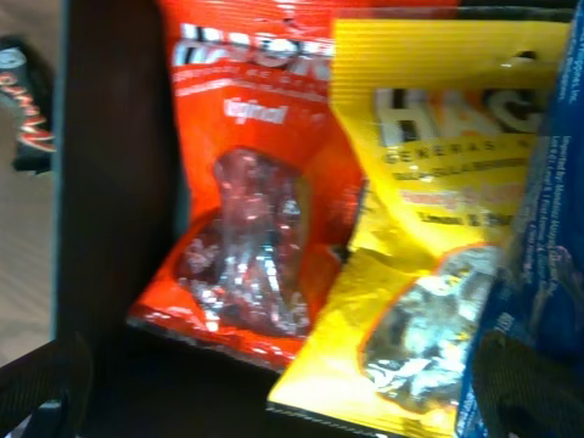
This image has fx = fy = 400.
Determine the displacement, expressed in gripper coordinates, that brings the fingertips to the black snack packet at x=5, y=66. The fingertips will meet the black snack packet at x=5, y=66 after a gripper-frame move of 0.150 m left, 0.057 m up and 0.154 m forward.
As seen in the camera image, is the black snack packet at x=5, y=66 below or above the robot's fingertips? In the camera image, the black snack packet at x=5, y=66 is above the robot's fingertips.
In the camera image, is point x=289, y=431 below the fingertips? Yes.
